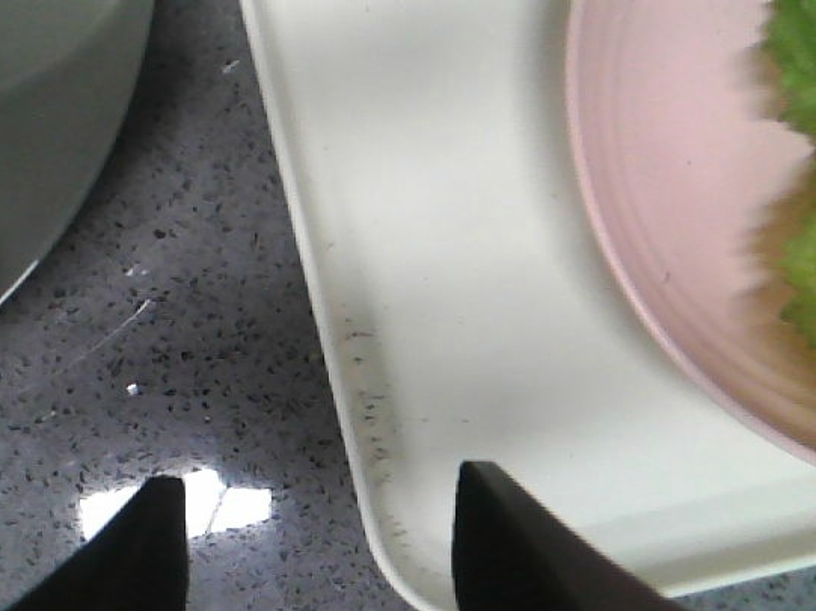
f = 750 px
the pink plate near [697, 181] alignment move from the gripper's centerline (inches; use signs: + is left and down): -4.1, -1.4
